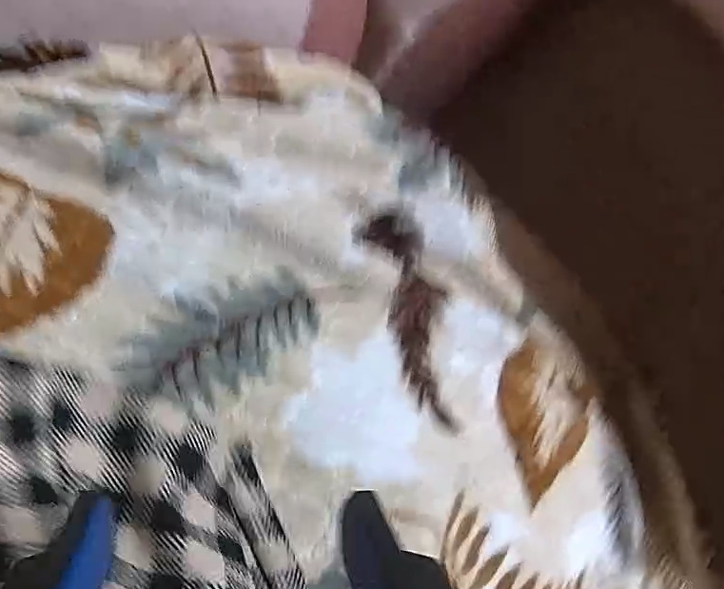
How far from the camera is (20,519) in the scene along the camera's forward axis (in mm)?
160

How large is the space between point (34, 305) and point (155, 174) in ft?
0.40

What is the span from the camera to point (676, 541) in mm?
418

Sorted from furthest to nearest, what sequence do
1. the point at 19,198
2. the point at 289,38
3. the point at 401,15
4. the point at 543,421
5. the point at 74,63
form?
the point at 401,15 → the point at 289,38 → the point at 543,421 → the point at 74,63 → the point at 19,198

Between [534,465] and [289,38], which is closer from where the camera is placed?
[534,465]

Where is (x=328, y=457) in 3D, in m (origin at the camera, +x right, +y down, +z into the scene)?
(-0.017, 0.087, 0.306)

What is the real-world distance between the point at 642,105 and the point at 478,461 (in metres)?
0.42

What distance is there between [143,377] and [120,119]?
196 millimetres

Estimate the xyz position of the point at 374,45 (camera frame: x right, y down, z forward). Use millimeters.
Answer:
(24, -275, 606)

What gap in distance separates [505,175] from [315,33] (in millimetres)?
275

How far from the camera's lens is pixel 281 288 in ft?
1.21

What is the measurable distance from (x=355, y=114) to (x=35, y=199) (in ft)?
0.94

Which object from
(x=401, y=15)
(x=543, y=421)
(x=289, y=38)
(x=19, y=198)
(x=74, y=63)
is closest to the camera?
(x=19, y=198)

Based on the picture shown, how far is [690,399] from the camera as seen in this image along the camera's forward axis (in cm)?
51.6

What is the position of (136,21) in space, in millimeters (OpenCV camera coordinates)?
(-167, -223, 403)

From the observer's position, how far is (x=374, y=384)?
36.7 cm

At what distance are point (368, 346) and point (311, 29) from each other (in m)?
0.32

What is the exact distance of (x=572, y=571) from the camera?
37.0 cm

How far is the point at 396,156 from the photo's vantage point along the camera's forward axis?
48.5cm

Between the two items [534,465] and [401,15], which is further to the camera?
[401,15]

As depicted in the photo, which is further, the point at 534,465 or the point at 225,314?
the point at 534,465

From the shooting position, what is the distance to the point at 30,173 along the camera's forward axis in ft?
1.02

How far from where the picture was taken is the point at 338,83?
51.3cm
